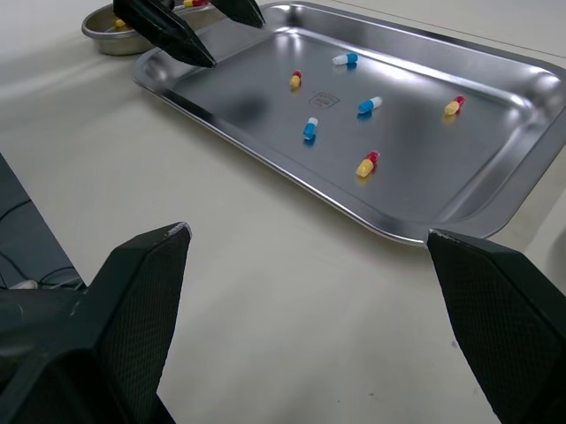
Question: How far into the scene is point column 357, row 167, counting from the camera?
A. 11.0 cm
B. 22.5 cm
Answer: B. 22.5 cm

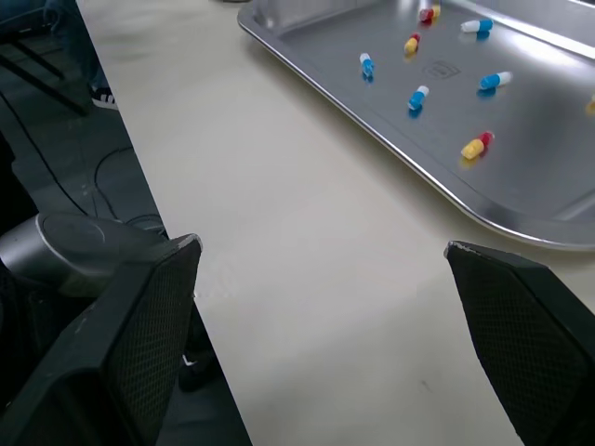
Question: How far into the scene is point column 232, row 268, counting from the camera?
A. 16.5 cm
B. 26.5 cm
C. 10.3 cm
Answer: A. 16.5 cm

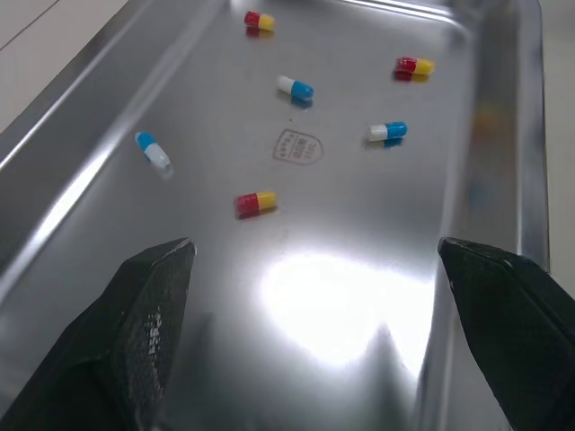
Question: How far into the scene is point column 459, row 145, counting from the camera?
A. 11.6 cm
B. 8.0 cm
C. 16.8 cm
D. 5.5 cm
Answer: C. 16.8 cm

